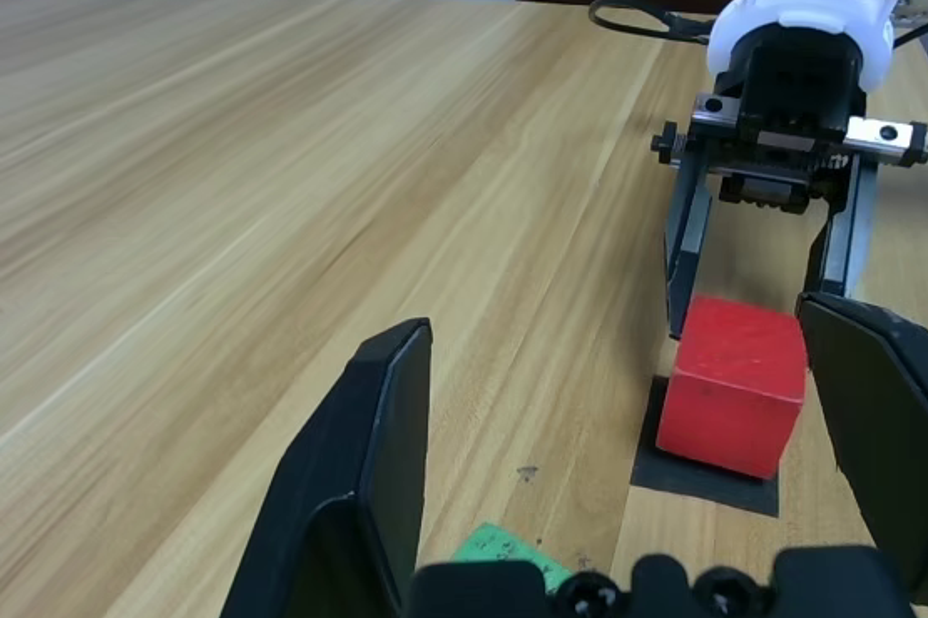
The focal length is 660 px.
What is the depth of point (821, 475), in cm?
22.9
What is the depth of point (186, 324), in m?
0.289
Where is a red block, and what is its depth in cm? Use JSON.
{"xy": [738, 386], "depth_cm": 20.9}
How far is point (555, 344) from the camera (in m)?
0.282
